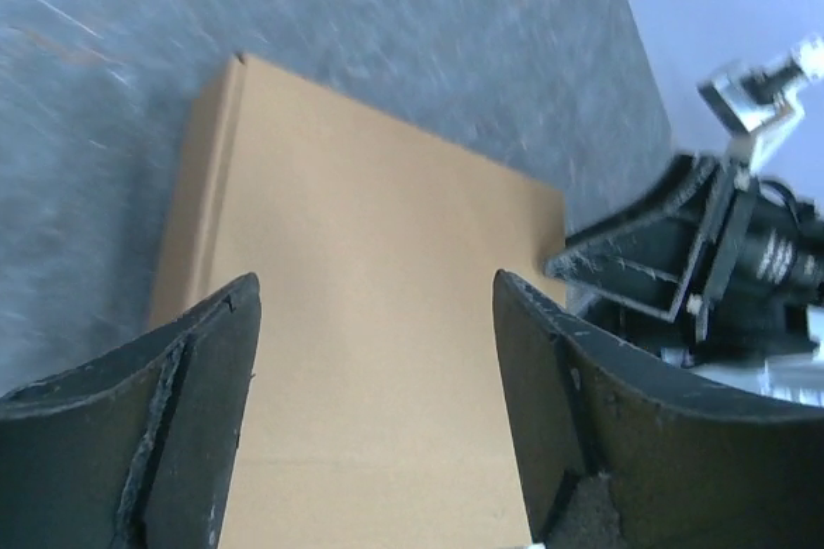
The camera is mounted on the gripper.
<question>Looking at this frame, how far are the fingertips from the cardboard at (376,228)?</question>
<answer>5 inches</answer>
